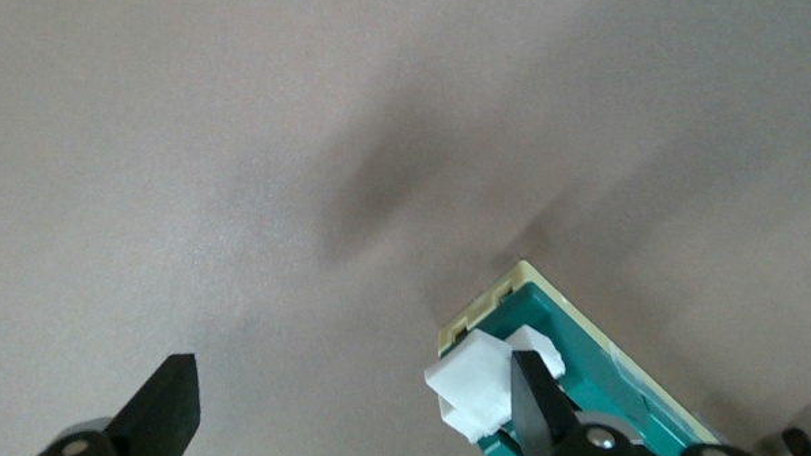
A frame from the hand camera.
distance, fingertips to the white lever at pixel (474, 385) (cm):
3.8
